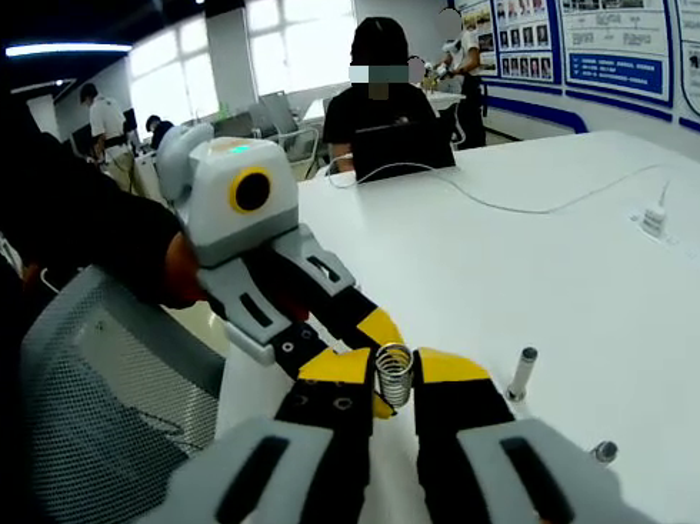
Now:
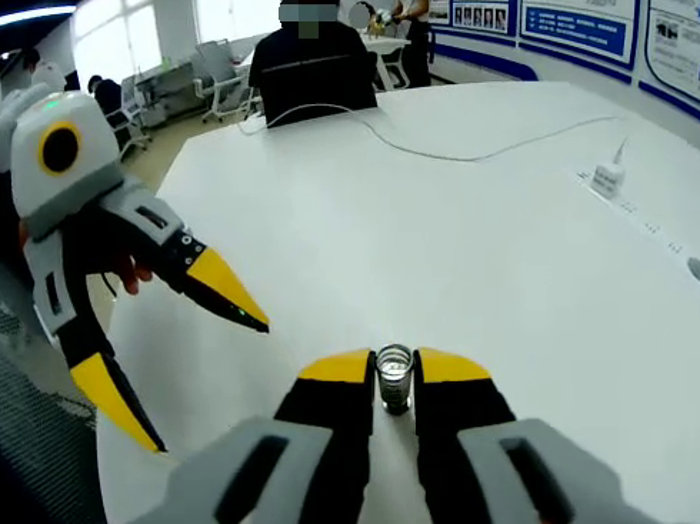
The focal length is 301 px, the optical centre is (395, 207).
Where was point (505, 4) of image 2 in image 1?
[548, 53]
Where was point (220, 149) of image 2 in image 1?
[315, 199]
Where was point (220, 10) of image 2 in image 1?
[276, 62]
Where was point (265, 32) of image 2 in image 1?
[321, 86]
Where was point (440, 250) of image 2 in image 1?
[532, 284]
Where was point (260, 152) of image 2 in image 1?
[354, 204]
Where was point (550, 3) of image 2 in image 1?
[590, 48]
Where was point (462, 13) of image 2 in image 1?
[509, 64]
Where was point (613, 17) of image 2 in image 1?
[649, 56]
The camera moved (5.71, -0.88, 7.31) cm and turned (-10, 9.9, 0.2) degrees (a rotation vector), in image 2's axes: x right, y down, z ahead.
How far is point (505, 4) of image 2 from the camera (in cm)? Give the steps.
In image 1: (548, 53)
Lens distortion: too large to triangulate
Estimated depth ≈ 230.9 cm
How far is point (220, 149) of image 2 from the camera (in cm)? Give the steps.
In image 1: (315, 199)
Lens distortion: too large to triangulate
Estimated depth ≈ 47.4 cm
